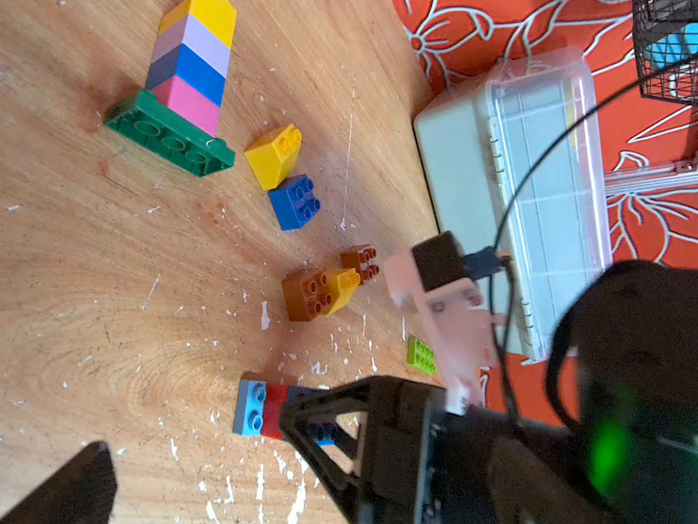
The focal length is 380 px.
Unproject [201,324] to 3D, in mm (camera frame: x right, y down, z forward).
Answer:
(-92, 36, 227)

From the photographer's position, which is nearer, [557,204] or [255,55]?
[255,55]

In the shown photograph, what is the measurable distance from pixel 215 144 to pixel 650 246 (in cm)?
85.6

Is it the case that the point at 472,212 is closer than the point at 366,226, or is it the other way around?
the point at 366,226

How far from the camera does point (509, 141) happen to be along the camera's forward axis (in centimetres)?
51.7

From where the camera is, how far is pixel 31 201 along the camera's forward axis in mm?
151

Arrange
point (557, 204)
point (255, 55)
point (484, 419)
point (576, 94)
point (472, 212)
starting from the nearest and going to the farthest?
point (484, 419), point (255, 55), point (576, 94), point (557, 204), point (472, 212)

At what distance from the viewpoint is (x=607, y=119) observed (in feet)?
2.332

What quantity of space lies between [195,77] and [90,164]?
7.2 centimetres

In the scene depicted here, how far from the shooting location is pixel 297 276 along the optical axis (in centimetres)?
30.7

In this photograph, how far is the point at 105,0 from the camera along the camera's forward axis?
0.186m

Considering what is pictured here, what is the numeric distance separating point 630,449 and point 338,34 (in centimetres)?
40.4

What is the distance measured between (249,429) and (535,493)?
0.200 metres

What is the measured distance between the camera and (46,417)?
15.2cm

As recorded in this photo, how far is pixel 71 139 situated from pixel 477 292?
0.226 m

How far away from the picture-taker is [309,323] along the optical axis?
323mm

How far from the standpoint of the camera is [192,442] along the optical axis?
0.708ft

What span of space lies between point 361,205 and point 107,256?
28.2 cm

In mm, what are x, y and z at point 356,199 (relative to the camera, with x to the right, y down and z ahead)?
(6, -64, 415)

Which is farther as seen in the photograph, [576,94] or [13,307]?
[576,94]

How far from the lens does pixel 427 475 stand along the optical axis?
19.0 cm

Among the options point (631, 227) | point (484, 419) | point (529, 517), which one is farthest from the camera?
point (631, 227)

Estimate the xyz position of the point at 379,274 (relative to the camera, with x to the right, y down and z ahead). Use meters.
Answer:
(0.032, 0.013, 0.449)
